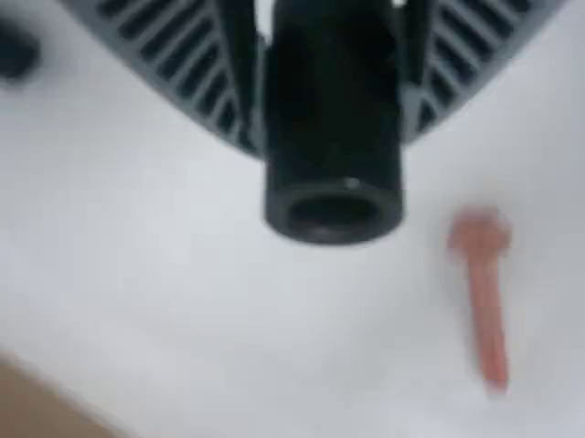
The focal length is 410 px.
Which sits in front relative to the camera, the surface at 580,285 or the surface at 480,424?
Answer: surface at 480,424
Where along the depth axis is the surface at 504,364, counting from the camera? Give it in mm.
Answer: 236
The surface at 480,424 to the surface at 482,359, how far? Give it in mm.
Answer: 35
